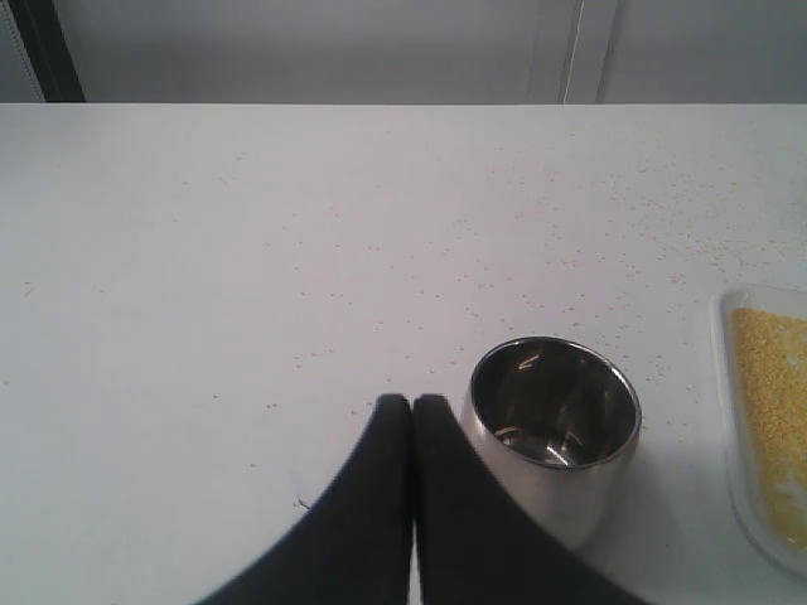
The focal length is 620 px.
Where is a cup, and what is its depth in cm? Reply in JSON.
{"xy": [554, 422], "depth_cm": 29.1}
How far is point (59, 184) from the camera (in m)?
0.511
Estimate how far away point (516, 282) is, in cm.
41.7
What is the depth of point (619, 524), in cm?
28.0
